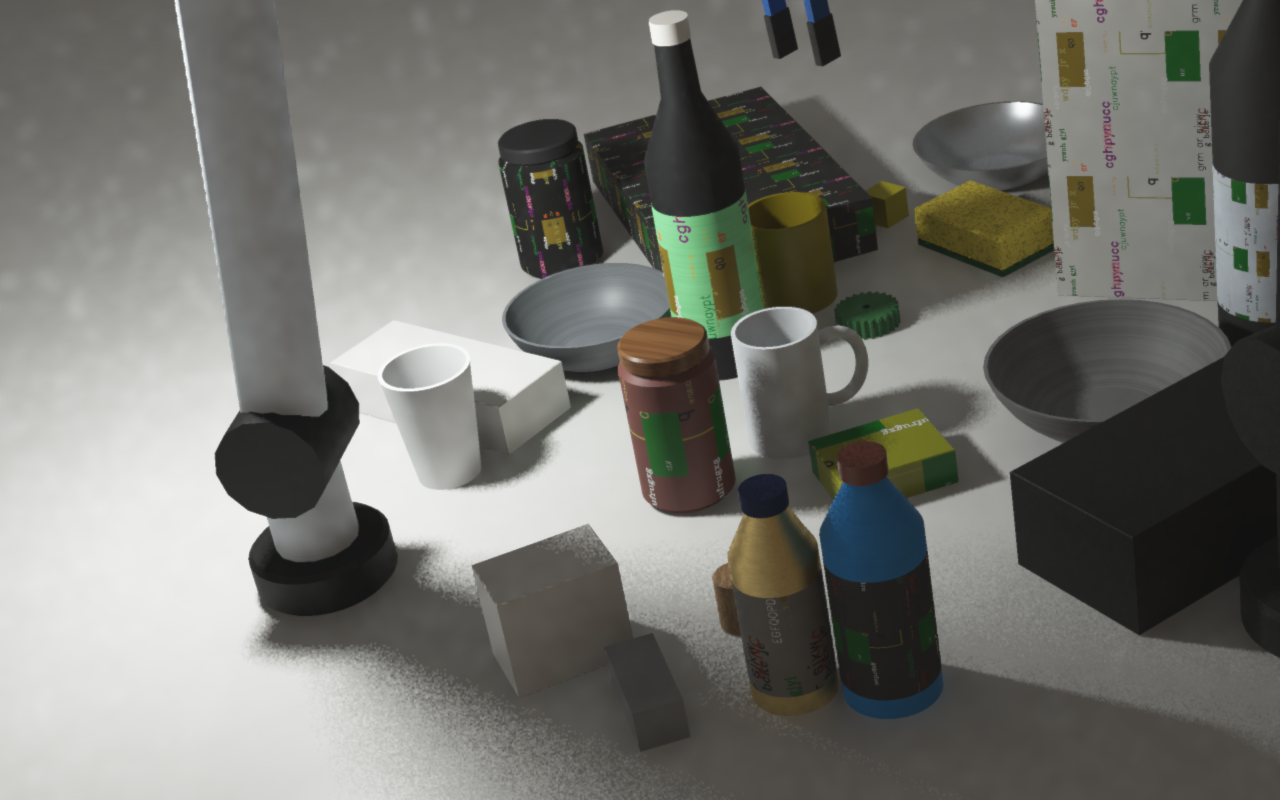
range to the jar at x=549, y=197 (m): 1.92
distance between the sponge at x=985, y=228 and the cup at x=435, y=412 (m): 0.52
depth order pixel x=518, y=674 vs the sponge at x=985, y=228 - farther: sponge at x=985, y=228
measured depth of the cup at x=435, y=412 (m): 1.63
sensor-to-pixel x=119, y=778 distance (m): 1.42
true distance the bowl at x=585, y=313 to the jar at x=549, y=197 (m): 0.12
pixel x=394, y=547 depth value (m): 1.59
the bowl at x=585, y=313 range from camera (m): 1.87
